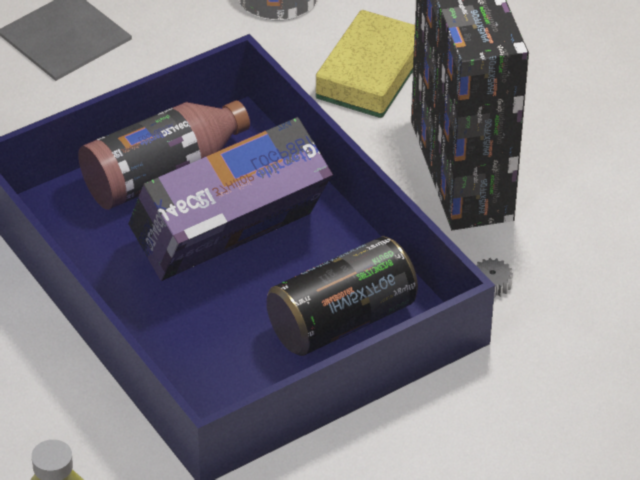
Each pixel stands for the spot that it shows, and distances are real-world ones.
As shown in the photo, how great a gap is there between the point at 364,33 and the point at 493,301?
1.318 feet

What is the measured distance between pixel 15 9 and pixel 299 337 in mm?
571

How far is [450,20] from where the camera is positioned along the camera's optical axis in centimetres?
218.5

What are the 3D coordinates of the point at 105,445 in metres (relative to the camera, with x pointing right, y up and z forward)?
(-0.182, -0.175, 2.106)

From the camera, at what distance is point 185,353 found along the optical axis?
217.8 cm

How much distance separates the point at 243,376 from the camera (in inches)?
84.99

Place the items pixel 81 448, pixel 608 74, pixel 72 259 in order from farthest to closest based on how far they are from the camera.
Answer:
pixel 608 74 > pixel 72 259 > pixel 81 448

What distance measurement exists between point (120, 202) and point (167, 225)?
128mm

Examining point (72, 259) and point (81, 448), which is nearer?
point (81, 448)

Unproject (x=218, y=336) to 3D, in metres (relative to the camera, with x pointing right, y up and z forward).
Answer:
(-0.090, -0.085, 2.192)

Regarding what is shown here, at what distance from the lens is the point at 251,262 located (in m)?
2.258

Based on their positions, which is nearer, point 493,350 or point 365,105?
point 493,350

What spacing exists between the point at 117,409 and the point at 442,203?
383mm

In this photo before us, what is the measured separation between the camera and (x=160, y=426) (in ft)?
6.897

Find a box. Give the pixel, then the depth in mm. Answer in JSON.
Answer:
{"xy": [229, 198], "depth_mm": 2193}

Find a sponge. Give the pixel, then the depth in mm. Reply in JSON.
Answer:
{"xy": [368, 64], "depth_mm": 2409}

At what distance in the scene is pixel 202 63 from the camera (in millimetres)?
2353

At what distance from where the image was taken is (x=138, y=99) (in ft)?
7.655

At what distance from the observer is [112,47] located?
246.9 cm
